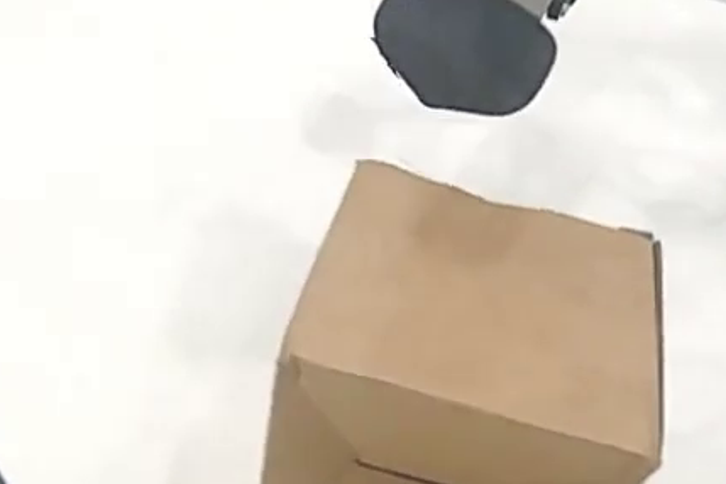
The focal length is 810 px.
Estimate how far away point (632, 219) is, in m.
0.368
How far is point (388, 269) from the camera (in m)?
0.184
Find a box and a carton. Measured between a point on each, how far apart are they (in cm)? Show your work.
Box: pixel (349, 386), depth ≈ 16.3 cm
Carton: pixel (467, 386), depth ≈ 16.3 cm
Difference across the image ≈ 2.4 cm
Depth difference = 16.3 − 16.3 = 0.0 cm
Distance = √(difference across the image² + depth difference²) = √(2.4² + 0.0²) = 2.4 cm
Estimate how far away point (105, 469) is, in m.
0.228
